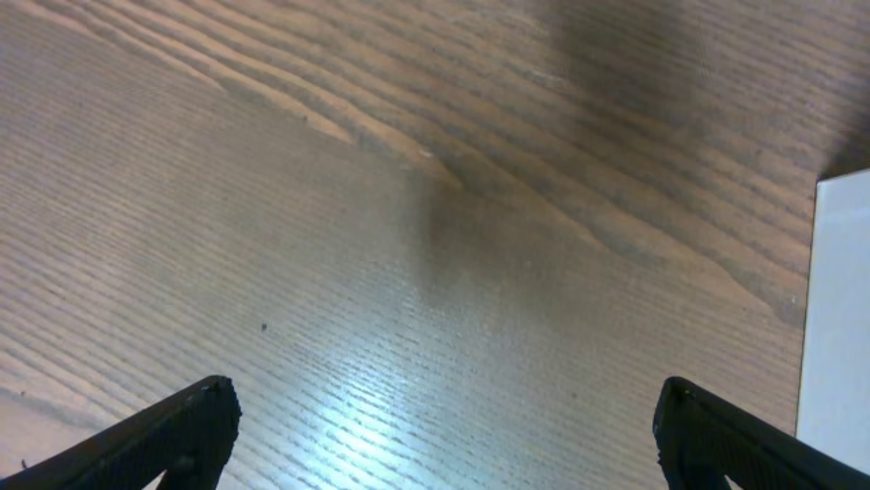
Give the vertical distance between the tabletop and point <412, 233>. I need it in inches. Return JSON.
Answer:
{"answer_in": 0.0}
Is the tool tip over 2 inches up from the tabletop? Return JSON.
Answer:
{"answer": true}
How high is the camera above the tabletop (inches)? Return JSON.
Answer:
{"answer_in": 8.7}
